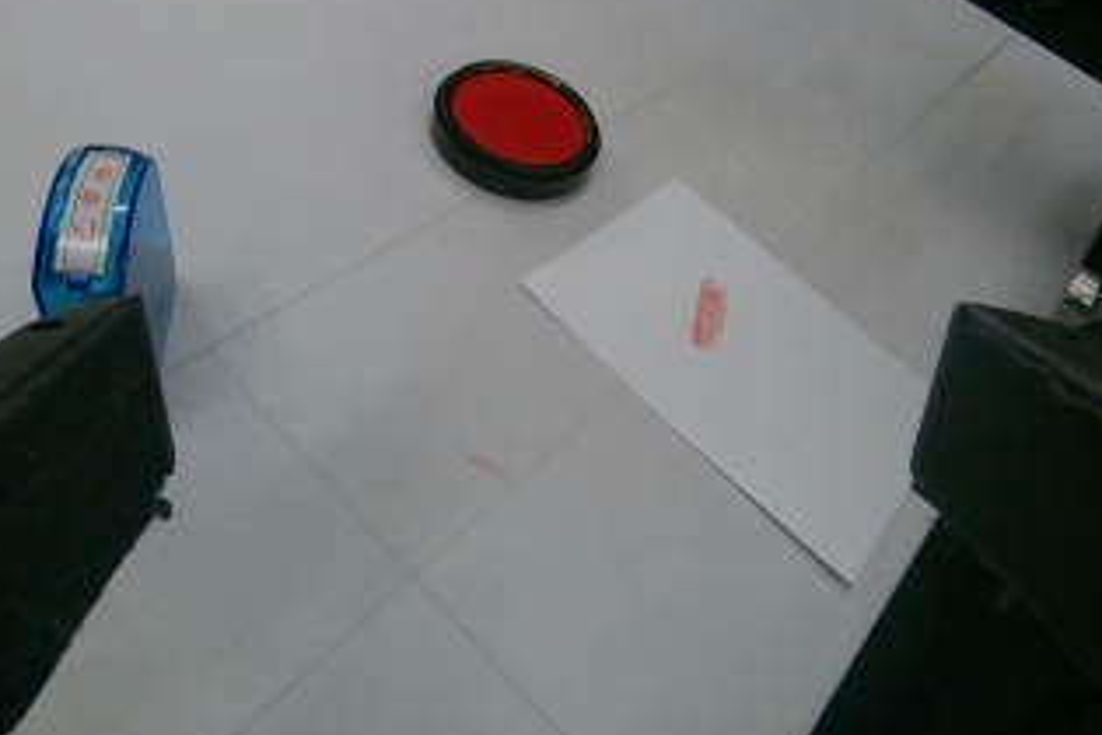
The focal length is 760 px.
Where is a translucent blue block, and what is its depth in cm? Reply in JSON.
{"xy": [106, 257], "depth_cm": 17.1}
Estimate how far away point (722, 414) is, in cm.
26.5
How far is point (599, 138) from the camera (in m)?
0.309
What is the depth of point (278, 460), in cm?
21.4
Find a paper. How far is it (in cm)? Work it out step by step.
Location: (792, 400)
Endpoints: (603, 231), (903, 500)
Size in the image = sqrt((903 - 603)**2 + (500 - 231)**2) = 403 px
Actual size ~ 14.6 cm
Depth = focal length * actual size / size in the image = 760 * 14.6 / 403 = 27.5 cm
